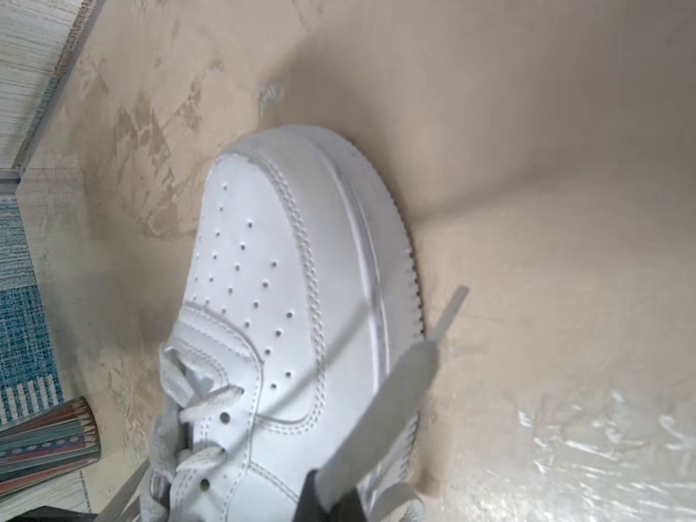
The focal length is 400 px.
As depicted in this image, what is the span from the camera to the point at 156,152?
0.928 feet

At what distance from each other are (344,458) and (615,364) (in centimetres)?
9.0

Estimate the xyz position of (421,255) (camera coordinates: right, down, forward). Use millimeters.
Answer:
(29, -2, 160)

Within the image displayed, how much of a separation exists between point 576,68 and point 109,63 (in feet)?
1.095

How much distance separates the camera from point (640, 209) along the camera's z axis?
115 millimetres

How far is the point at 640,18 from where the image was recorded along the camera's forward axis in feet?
0.358

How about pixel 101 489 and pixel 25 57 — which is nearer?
pixel 25 57

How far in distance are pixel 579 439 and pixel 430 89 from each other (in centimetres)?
12.3

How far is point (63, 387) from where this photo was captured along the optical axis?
577 mm

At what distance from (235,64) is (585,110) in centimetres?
17.0

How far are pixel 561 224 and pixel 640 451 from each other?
0.068 metres

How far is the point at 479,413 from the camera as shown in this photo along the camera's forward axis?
155 millimetres

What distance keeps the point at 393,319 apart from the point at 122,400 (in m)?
0.389

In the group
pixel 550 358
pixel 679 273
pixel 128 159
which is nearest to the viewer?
pixel 679 273

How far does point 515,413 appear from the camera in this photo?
146 mm

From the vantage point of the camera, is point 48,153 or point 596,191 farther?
point 48,153

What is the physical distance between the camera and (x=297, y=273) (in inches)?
5.28

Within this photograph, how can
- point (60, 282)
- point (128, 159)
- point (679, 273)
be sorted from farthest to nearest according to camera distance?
1. point (60, 282)
2. point (128, 159)
3. point (679, 273)

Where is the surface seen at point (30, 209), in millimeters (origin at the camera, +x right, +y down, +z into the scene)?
(-449, -67, 542)

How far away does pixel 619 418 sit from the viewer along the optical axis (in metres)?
0.126

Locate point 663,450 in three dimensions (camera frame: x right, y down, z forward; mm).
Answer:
(91, 52, 120)

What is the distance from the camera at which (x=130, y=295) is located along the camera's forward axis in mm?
355
